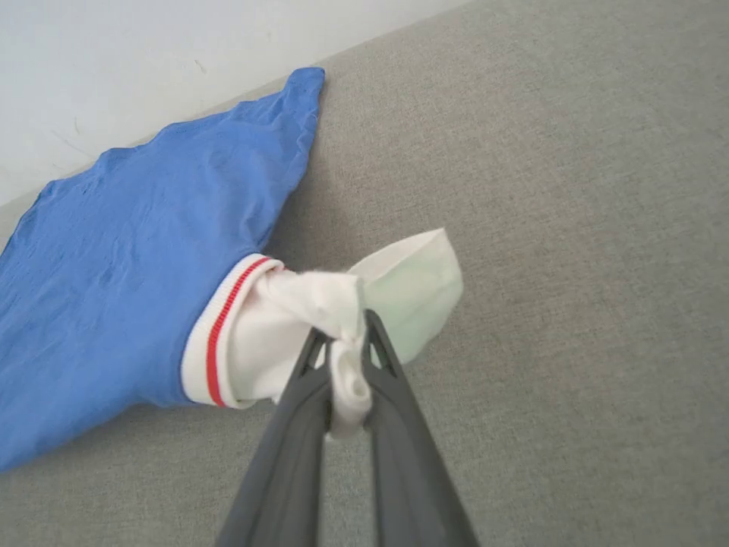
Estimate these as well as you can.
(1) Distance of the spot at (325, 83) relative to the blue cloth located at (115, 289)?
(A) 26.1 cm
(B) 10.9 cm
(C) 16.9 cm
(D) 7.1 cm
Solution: (A) 26.1 cm
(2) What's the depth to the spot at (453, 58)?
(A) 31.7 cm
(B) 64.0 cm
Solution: (A) 31.7 cm
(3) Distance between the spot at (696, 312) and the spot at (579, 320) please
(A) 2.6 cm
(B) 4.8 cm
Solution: (B) 4.8 cm
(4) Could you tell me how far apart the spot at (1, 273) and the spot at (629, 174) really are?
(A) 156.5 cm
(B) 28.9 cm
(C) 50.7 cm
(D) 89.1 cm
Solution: (C) 50.7 cm
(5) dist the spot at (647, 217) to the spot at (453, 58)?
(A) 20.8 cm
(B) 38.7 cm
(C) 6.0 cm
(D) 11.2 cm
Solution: (A) 20.8 cm
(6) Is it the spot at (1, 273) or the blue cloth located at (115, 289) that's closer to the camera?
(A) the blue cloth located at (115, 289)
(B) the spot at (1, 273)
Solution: (A) the blue cloth located at (115, 289)
